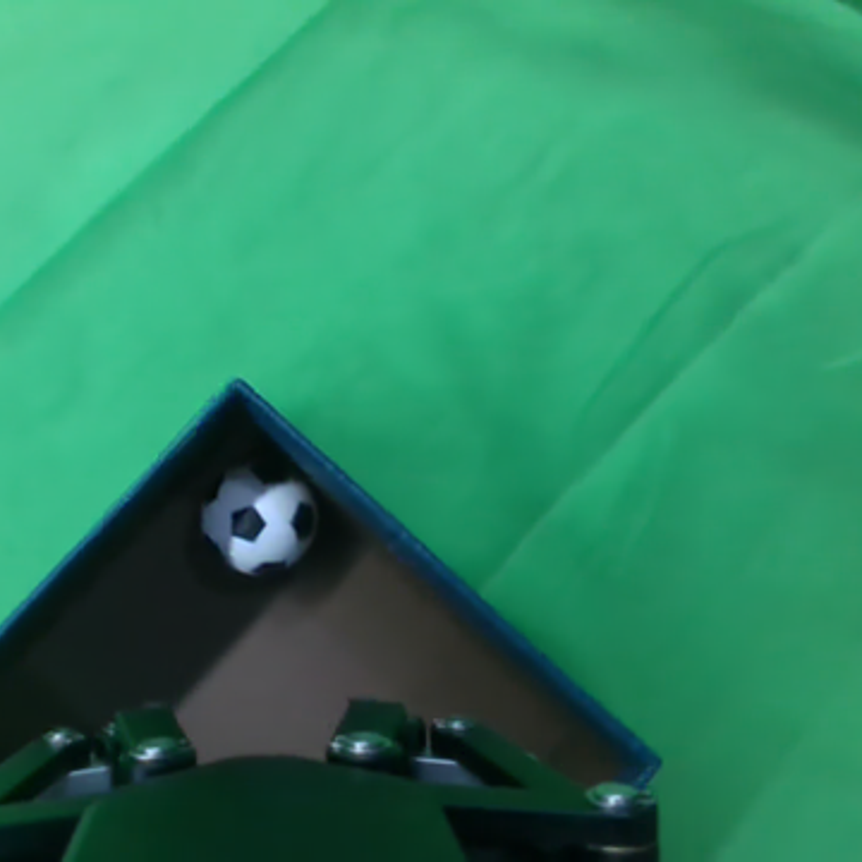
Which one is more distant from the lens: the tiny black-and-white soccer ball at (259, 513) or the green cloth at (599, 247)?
the green cloth
